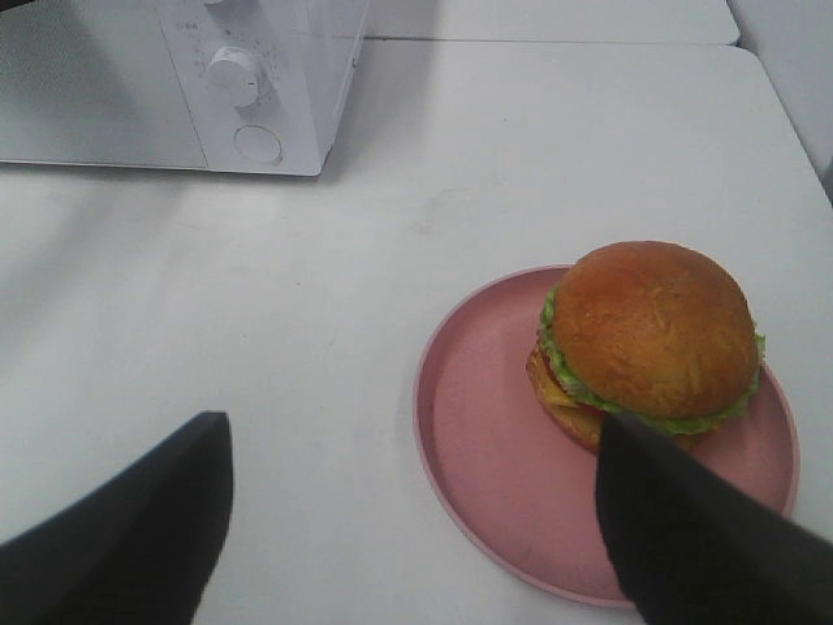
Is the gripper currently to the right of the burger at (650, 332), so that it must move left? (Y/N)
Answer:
N.
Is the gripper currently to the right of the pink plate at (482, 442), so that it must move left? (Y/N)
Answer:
N.
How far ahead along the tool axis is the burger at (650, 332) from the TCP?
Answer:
17.9 centimeters.
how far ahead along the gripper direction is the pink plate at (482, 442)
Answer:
22.0 centimeters.
